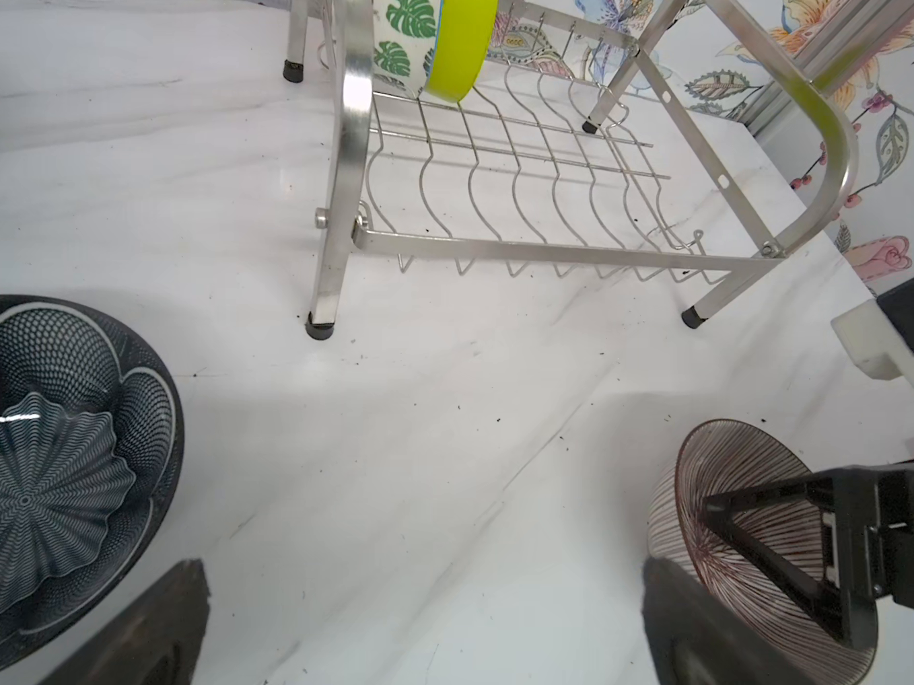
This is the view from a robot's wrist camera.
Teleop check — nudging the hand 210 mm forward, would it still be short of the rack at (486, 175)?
yes
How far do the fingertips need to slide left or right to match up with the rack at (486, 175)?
right: 57 mm
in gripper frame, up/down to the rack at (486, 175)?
up: 24 mm
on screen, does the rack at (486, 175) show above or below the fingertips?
above
